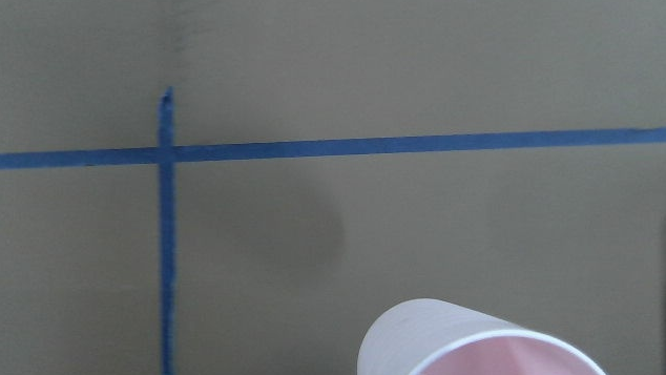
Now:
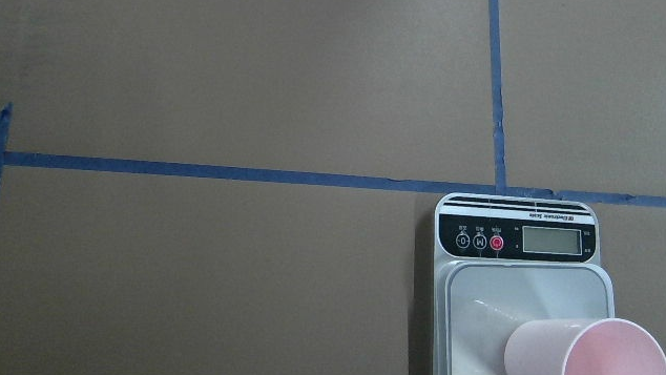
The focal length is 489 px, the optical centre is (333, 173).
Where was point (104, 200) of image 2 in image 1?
[294, 192]
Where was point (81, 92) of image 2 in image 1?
[248, 63]
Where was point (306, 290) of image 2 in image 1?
[542, 282]
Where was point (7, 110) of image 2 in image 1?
[169, 97]
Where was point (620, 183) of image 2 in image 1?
out of view
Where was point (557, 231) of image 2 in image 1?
out of view
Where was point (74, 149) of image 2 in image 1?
[251, 135]
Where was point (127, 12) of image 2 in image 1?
out of view
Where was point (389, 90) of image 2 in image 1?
[629, 14]
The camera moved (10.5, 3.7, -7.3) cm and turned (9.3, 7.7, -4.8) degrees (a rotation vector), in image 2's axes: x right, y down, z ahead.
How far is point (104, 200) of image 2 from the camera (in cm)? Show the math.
Same point in image 1: (294, 192)
Lens distortion: small
Corrected for the turn = (294, 192) rotated by (-9.3, -7.7, 4.8) degrees = (220, 268)
Disparity in x = 220 - 104 = 116 px
Pixels from centre = 220 - 333 = -113 px
Depth = (focal length * move right - pixels from centre * move ahead) / disparity = (489 * 10.5 - (-113) * (-7.3)) / 116 = (5134.5 - 824.9) / 116 = 4309.6 / 116 = 37.2 cm
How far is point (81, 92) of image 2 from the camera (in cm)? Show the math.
Same point in image 1: (248, 63)
Lens distortion: small
Corrected for the turn = (248, 63) rotated by (-9.3, -7.7, 4.8) degrees = (188, 133)
Disparity in x = 188 - 81 = 107 px
Pixels from centre = 188 - 333 = -145 px
Depth = (focal length * move right - pixels from centre * move ahead) / disparity = (489 * 10.5 - (-145) * (-7.3)) / 107 = (5134.5 - 1058.5) / 107 = 4076 / 107 = 38.1 cm
